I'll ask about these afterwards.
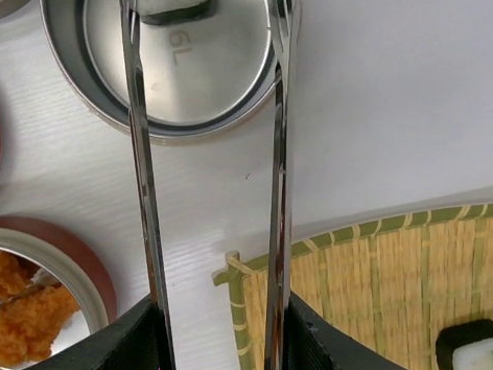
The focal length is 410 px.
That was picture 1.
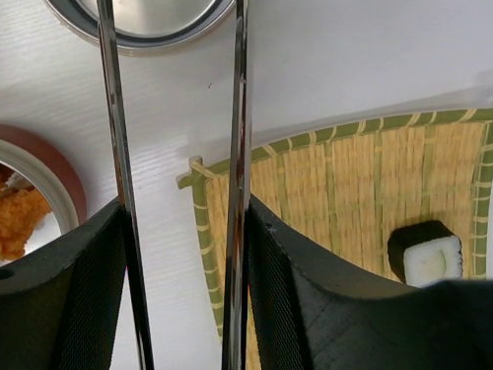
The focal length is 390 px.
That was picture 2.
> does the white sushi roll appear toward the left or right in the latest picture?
Right
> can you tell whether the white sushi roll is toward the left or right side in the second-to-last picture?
Right
